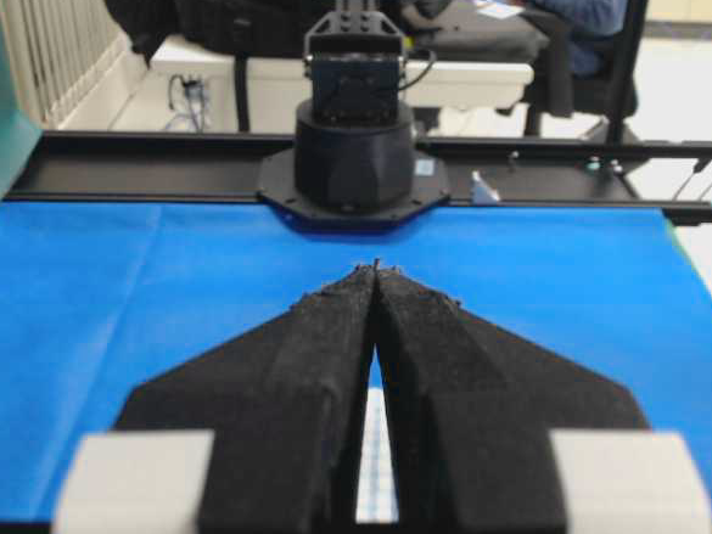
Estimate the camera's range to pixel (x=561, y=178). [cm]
about 88.2 cm

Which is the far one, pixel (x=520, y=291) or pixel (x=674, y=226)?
pixel (x=674, y=226)

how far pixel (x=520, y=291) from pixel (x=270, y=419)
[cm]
about 62.5 cm

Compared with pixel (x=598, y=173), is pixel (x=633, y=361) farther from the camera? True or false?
false

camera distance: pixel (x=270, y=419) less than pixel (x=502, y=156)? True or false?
true

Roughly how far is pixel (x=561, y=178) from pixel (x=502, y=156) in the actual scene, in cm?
about 8.4 cm

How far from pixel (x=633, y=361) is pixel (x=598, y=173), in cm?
about 35.4 cm

